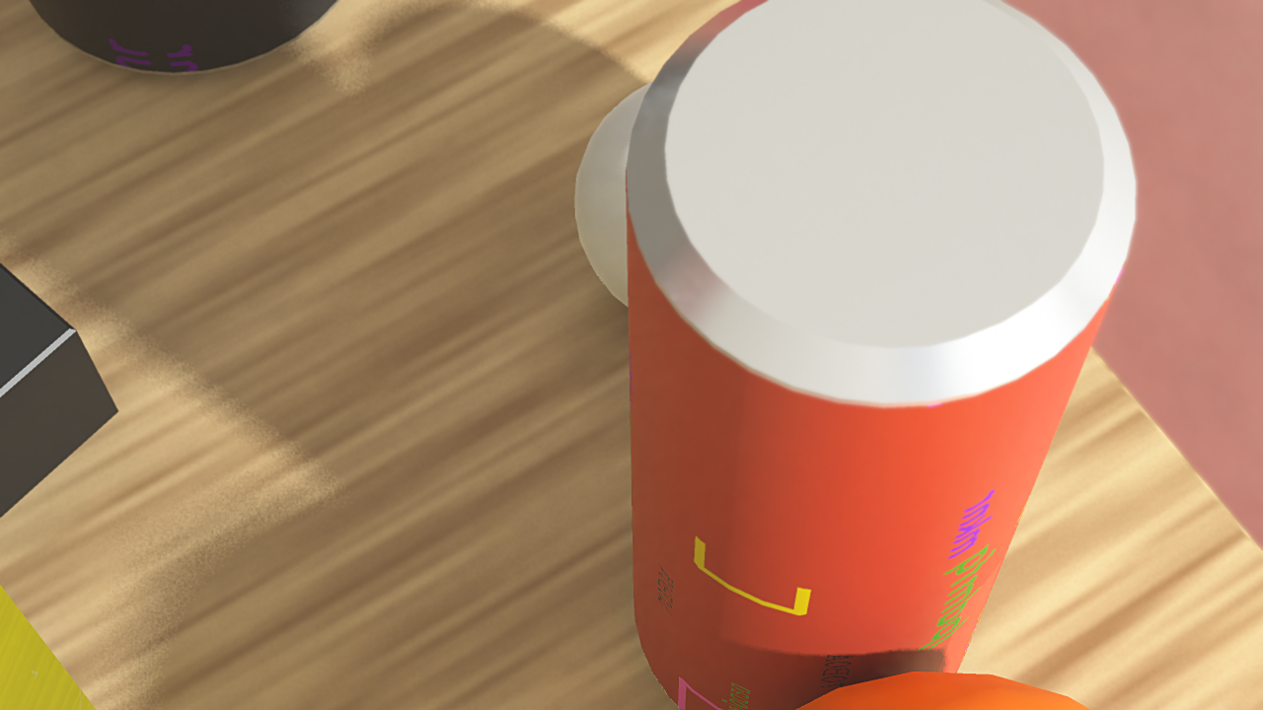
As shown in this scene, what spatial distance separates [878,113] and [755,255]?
0.021m

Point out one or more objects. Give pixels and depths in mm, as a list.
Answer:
- can (853,330): 206 mm

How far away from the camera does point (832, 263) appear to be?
8.25 inches

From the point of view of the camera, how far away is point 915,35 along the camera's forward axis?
222 millimetres

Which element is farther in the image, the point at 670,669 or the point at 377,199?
the point at 377,199

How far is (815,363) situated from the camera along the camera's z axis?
0.207 meters

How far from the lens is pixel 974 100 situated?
0.716 ft

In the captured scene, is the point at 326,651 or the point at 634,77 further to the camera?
the point at 634,77

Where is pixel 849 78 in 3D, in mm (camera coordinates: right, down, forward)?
(23, -29, 220)

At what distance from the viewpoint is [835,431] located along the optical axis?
214 mm

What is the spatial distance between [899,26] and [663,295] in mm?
39

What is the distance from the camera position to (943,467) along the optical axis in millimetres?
223

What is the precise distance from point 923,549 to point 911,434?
34 mm

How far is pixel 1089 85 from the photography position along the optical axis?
221mm

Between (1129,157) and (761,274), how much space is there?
0.042 metres

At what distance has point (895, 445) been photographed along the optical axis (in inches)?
8.49

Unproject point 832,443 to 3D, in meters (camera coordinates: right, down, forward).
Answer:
(0.021, 0.009, 0.216)

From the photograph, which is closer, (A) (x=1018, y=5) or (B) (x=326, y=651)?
(B) (x=326, y=651)
